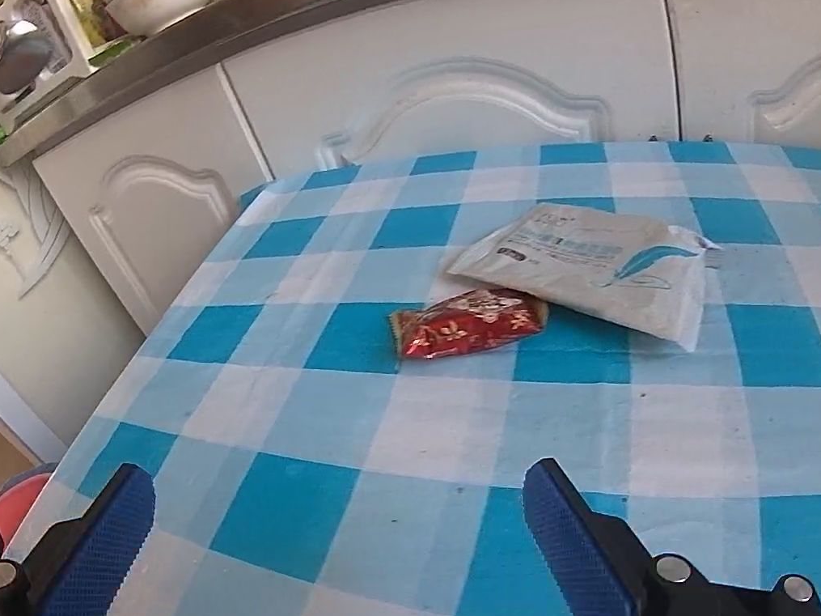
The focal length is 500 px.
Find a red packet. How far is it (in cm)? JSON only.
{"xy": [476, 320], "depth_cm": 23.1}
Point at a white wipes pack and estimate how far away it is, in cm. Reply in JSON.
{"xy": [624, 269], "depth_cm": 21.9}
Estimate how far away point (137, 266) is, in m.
0.711
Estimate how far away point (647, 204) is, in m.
0.283
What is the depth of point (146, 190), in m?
0.595
